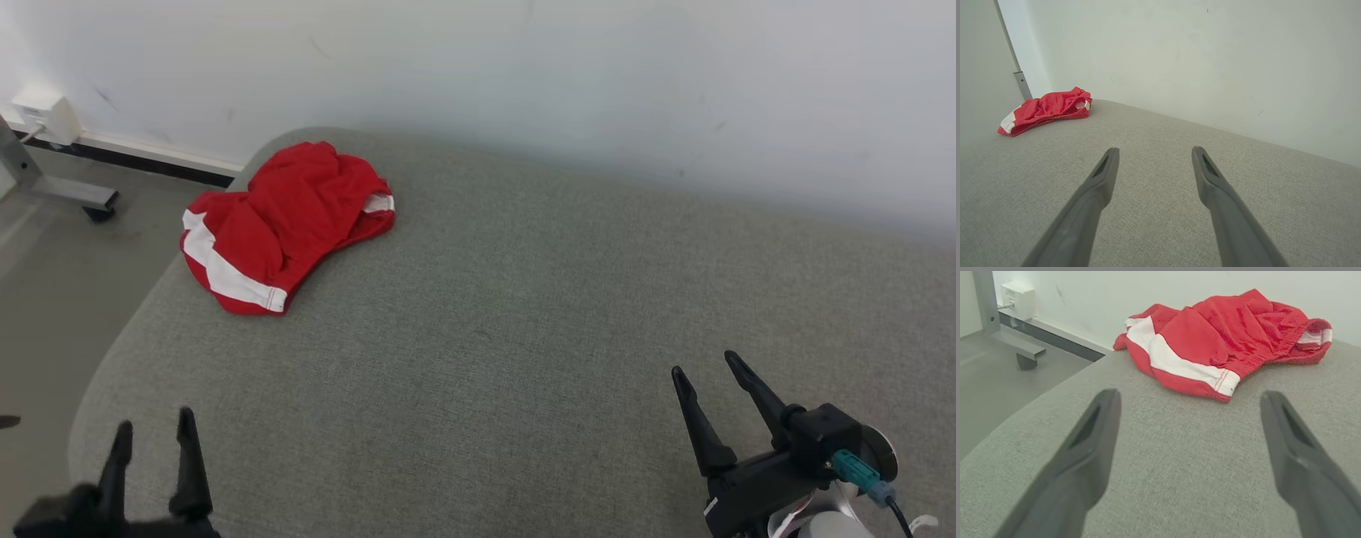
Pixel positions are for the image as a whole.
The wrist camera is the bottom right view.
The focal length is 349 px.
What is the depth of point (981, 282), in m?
0.87
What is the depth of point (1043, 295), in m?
0.98
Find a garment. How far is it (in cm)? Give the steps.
Position in the image: (1222, 339)
Opposite edges: (1133, 362), (1332, 331)
Apparent size = sqrt((1332 - 1133)^2 + (362 - 331)^2) = 201 px
Actual size: about 24.2 cm
Distance from the camera = focal length * actual size / apparent size = 349 * 24.2 / 201 = 42.0 cm
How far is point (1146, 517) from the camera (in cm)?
24.1
